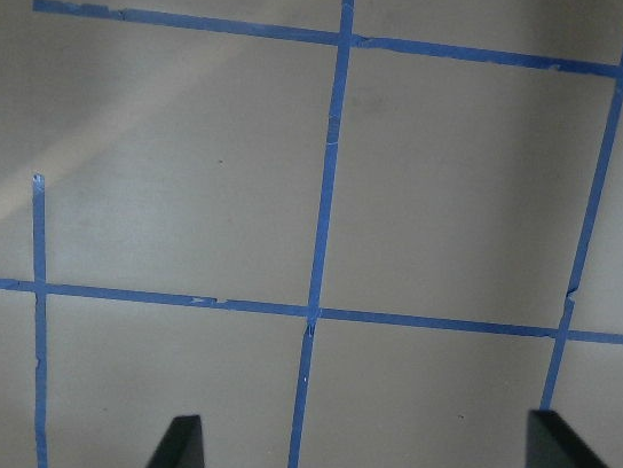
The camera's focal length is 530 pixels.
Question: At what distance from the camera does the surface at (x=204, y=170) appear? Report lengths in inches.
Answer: approx. 18.1 inches

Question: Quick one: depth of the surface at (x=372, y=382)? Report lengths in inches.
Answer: approx. 20.1 inches

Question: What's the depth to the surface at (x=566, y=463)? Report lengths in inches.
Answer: approx. 4.7 inches

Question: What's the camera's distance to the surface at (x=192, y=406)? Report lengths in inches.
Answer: approx. 20.3 inches

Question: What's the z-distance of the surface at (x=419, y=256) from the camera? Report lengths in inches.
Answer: approx. 18.9 inches

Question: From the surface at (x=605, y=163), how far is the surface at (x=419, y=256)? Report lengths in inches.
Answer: approx. 7.1 inches

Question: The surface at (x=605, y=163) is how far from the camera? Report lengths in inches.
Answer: approx. 18.1 inches

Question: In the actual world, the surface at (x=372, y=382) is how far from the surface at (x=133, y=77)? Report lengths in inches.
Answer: approx. 13.7 inches

